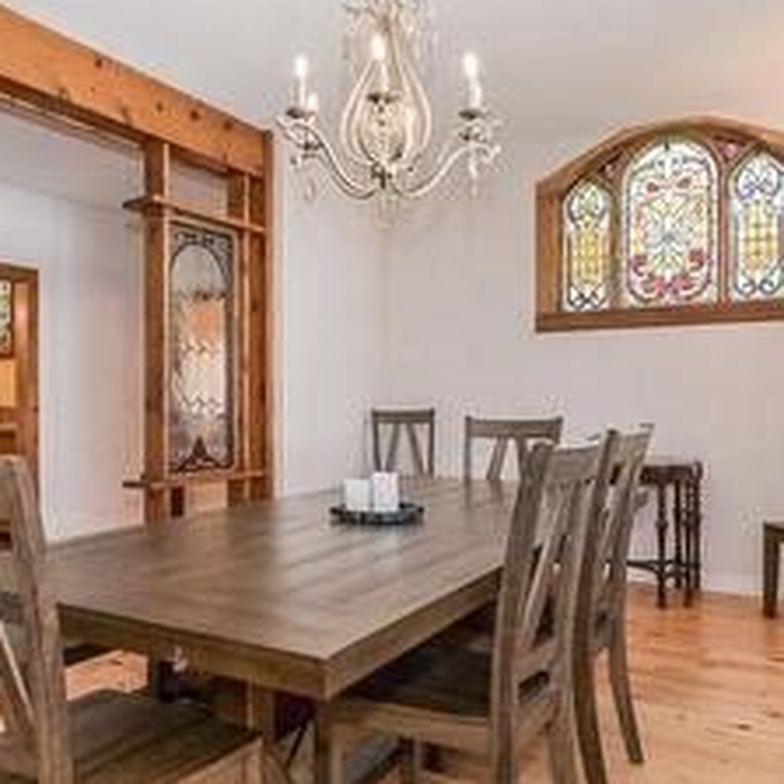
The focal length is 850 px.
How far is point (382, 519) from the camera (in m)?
2.361
